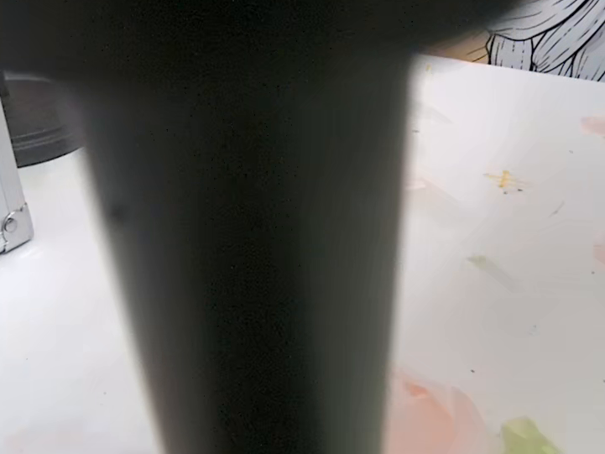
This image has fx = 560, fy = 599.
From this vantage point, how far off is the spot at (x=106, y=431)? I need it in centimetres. 17.2
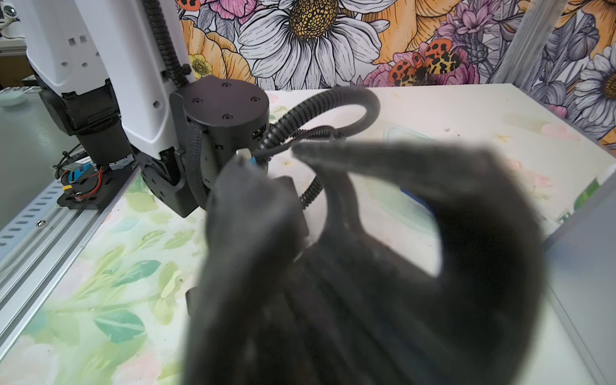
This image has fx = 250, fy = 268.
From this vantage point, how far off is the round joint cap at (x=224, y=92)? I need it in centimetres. 18.3
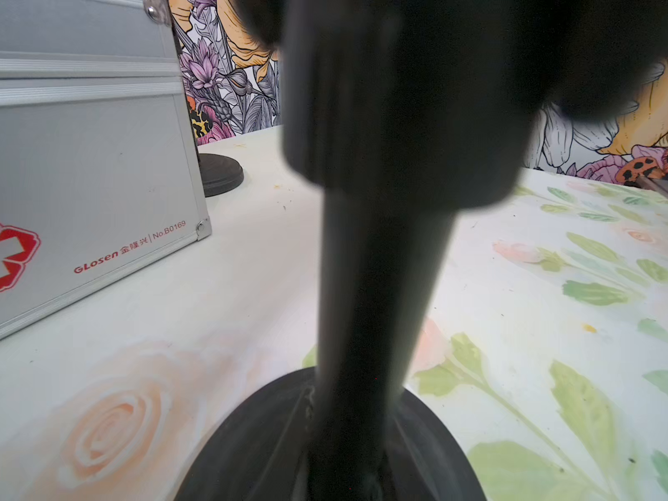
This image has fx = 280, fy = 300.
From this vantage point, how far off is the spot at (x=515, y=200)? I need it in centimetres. 36.1
